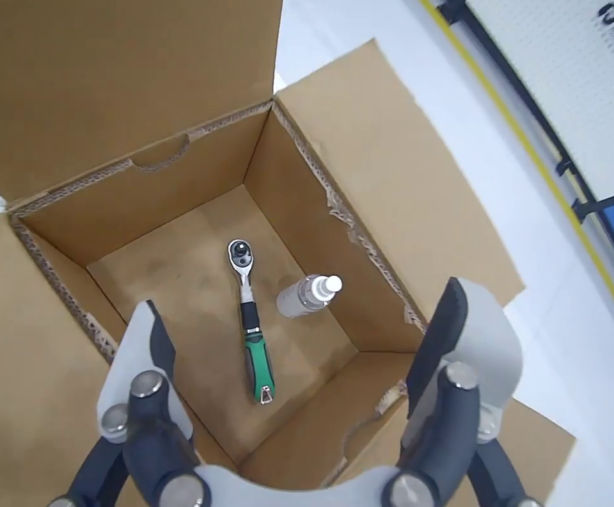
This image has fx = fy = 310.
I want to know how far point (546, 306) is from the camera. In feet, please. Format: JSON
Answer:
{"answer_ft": 5.3}
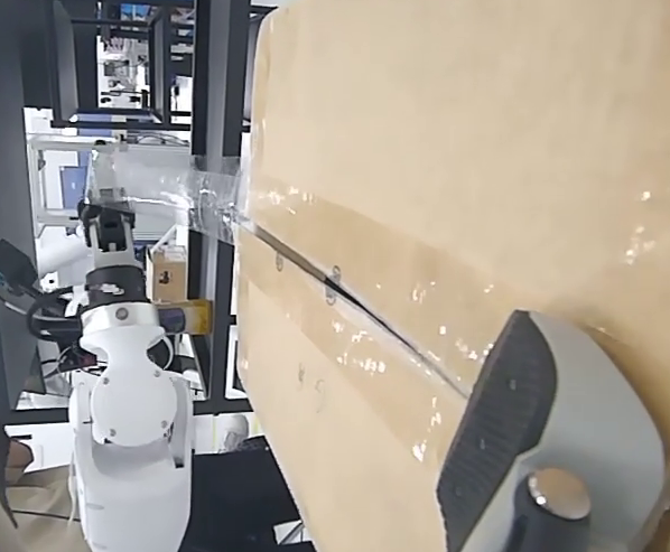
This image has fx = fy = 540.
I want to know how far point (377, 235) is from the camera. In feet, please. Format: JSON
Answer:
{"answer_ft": 0.6}
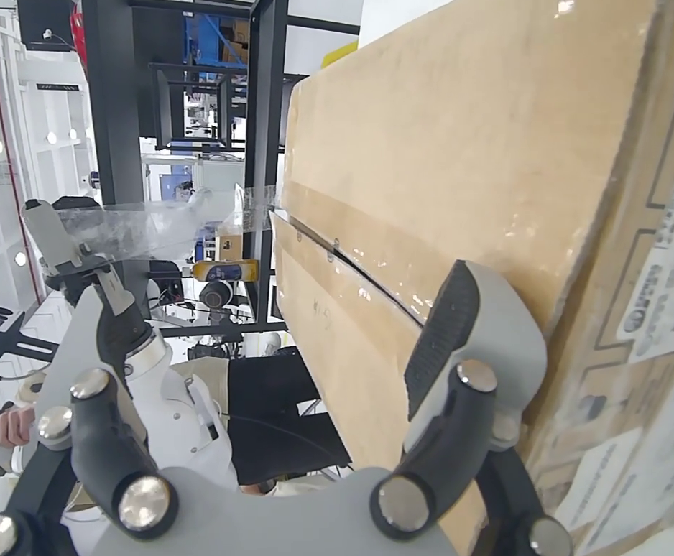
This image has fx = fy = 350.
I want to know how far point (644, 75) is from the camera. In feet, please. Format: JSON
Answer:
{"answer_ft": 0.2}
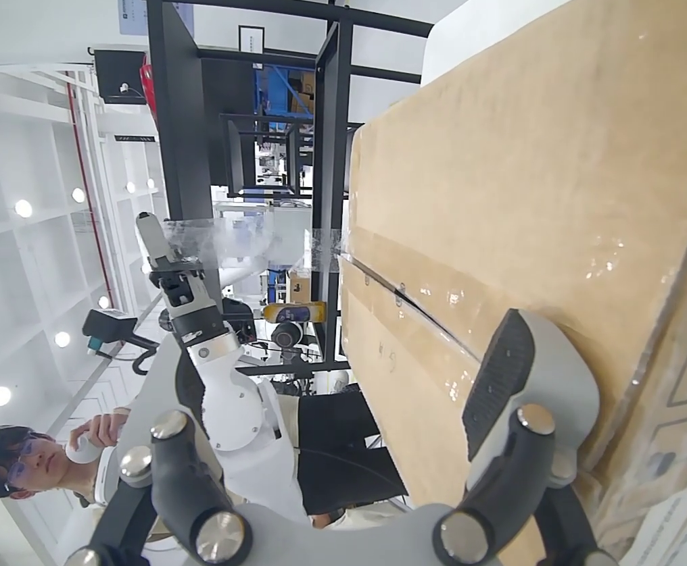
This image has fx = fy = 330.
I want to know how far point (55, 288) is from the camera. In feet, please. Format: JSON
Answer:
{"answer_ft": 14.1}
